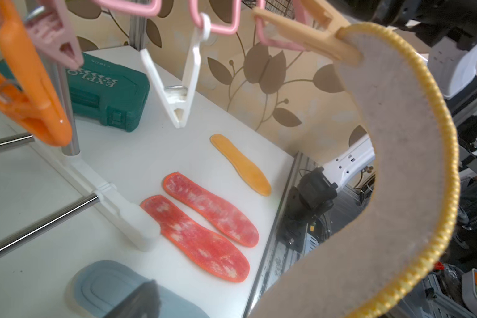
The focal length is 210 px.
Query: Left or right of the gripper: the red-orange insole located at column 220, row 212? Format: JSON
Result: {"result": "left"}
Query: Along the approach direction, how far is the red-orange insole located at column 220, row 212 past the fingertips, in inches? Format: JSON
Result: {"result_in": 12.6}
